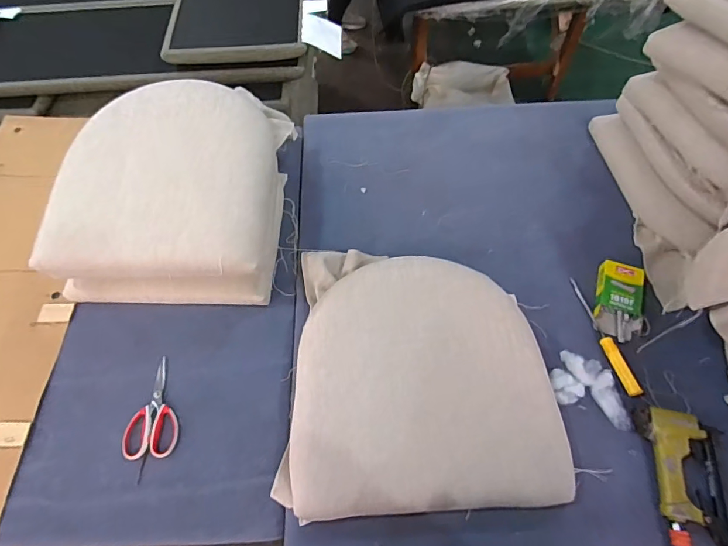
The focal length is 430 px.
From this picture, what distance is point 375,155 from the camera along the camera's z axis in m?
1.10

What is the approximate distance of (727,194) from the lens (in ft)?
2.71

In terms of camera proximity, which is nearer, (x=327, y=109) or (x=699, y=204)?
(x=699, y=204)

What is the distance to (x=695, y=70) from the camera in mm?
815

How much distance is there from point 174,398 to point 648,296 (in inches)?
38.89

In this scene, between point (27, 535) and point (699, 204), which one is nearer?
point (27, 535)

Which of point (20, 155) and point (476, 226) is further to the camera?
point (20, 155)

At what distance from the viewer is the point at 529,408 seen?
0.73m

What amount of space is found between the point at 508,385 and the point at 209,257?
58.6 cm

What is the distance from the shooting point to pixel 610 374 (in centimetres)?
78.5

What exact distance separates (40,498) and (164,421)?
23.2 centimetres

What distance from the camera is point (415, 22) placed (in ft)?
6.48

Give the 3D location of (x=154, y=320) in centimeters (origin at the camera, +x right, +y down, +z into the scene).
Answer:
(-46.4, 10.4, 93.2)

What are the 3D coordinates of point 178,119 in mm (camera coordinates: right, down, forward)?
(-389, -322, 879)

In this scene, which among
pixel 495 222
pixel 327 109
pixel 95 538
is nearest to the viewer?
pixel 95 538

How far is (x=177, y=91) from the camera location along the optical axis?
36.73 inches

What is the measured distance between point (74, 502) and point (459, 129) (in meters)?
1.19

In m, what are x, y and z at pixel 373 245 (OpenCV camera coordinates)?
(0.022, -0.066, 1.003)

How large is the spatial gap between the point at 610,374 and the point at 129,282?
95.6 centimetres

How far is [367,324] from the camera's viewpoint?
0.80 metres

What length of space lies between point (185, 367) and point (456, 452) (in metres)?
0.56

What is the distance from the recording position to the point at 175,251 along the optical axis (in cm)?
80.2

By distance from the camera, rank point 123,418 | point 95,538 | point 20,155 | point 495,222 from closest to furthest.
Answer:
point 95,538
point 123,418
point 495,222
point 20,155
